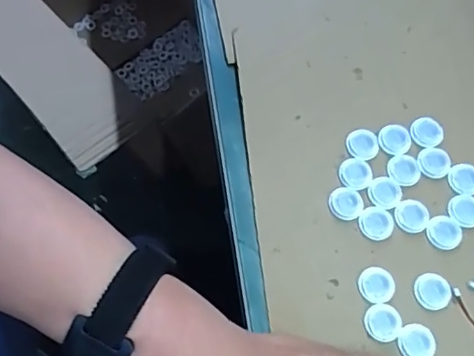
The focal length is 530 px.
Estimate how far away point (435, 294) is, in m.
0.342
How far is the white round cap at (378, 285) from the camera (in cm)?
34.4
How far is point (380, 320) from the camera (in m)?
0.334
